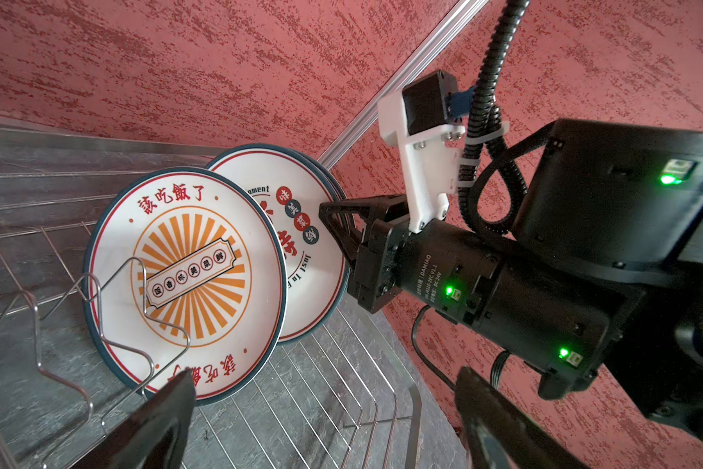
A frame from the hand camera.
(1) Which way, up or down in the wrist camera picture, should the jaws move so they point straight at the rack located at (318, 405)?
Solution: down
(2) Depth reading at the rack located at (318, 405), in mm?
Solution: 364
(3) How far to the left or right of where the gripper is pointing is the rack located at (318, 405), in mm? Count right as positive.
Solution: -6
